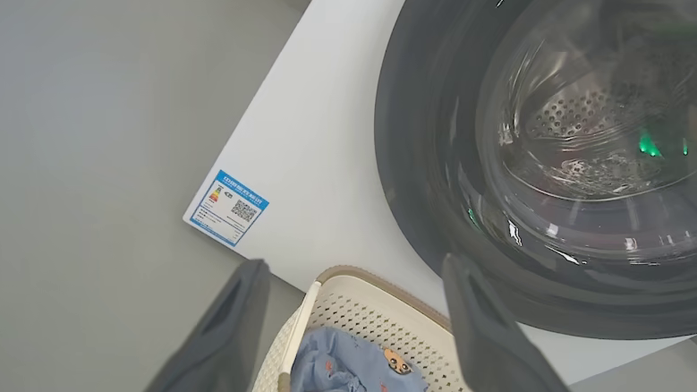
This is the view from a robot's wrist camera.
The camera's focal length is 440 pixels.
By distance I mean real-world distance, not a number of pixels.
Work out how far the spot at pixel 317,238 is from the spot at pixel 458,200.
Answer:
About 18.2 cm
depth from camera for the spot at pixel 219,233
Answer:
About 55.5 cm
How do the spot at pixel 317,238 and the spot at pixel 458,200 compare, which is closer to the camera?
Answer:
The spot at pixel 458,200
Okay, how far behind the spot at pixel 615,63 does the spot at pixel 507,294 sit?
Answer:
About 9.0 cm
